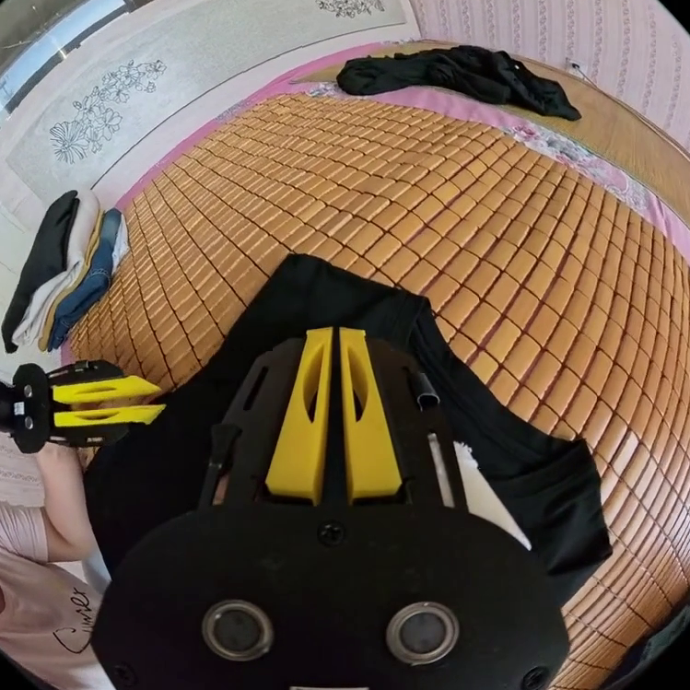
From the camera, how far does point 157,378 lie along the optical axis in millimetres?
295

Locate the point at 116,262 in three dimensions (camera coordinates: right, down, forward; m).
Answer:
(-0.521, -0.183, 0.431)

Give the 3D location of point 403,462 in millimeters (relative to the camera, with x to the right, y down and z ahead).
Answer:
(16, 32, 65)

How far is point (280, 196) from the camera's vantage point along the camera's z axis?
0.374m

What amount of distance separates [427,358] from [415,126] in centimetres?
46.5

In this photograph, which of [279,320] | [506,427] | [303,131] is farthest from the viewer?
[303,131]

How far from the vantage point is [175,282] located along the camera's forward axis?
0.361 meters

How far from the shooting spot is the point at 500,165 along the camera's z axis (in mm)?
320

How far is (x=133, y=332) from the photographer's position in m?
0.340

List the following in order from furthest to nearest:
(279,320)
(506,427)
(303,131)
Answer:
(303,131) > (279,320) > (506,427)

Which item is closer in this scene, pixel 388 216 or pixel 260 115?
pixel 388 216

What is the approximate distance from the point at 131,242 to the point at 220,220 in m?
0.309

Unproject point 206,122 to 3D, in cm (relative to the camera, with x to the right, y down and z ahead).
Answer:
(-50.8, -83.1, 66.0)

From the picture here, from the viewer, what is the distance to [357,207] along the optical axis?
0.323 meters

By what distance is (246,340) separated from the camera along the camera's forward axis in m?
0.283

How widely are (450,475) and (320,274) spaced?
25.9 cm

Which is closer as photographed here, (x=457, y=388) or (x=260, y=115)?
(x=457, y=388)

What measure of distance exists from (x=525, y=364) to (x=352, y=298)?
19.3cm

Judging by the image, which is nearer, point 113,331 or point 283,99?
point 113,331

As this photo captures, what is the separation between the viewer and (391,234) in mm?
298

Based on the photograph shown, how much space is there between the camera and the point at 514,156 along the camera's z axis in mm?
323

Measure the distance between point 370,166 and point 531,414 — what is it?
16.07 inches

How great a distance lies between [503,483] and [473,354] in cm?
12.6
